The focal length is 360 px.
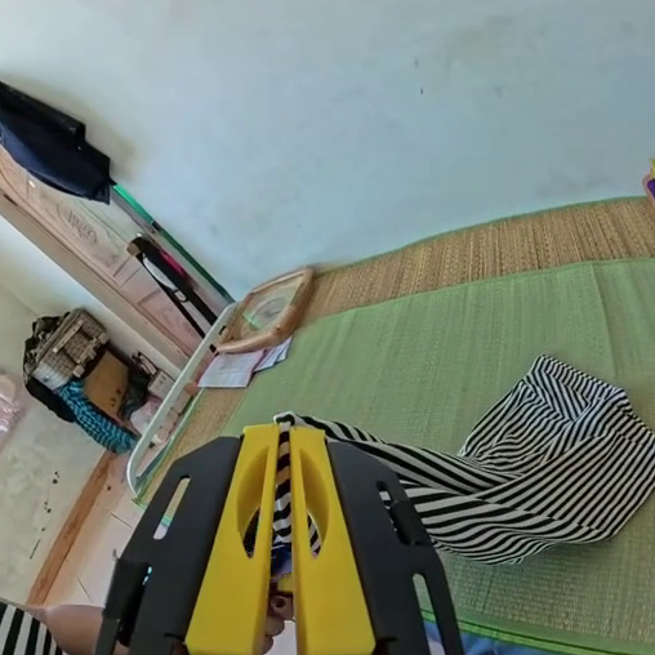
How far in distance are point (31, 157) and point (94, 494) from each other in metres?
2.77

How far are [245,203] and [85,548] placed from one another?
2.80 meters

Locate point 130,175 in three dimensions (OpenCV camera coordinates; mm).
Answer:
(-742, -654, 1297)

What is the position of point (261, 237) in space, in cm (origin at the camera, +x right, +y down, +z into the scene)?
(-23.5, -33.8, 134.2)

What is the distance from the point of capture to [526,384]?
56.2 centimetres

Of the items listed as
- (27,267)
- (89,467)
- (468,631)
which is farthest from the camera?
(89,467)

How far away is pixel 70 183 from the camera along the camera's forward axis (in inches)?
47.36

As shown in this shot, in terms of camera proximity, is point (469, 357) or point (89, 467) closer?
point (469, 357)

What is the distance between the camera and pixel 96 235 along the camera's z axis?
5.426 ft

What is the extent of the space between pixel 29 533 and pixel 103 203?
9.394 feet

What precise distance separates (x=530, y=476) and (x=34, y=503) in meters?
3.51

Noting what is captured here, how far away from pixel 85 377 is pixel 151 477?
1626 mm

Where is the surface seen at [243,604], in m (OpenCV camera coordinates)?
(-0.015, 0.051, 0.052)

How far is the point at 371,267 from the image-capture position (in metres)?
1.18

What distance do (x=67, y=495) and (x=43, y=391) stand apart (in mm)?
1010

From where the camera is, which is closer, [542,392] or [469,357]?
[542,392]

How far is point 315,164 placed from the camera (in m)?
1.07

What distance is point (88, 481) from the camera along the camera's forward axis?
2.54 m

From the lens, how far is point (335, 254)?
4.217 feet

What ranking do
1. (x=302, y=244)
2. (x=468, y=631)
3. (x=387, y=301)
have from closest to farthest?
(x=468, y=631) → (x=387, y=301) → (x=302, y=244)

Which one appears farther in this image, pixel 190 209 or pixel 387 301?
pixel 190 209

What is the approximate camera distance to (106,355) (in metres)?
2.35

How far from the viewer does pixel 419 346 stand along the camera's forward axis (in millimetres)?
796
